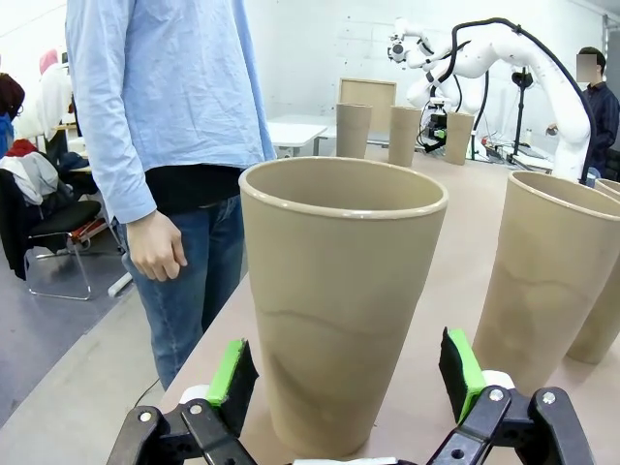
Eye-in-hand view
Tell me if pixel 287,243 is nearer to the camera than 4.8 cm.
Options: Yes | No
No

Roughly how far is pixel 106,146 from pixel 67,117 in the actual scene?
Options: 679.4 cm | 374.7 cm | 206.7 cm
374.7 cm

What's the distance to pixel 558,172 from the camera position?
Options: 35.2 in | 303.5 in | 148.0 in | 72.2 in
35.2 in

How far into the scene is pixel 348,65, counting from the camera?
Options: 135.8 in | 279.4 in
135.8 in

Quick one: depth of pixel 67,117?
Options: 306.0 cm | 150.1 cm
306.0 cm

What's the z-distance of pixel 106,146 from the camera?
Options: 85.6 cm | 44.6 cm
44.6 cm

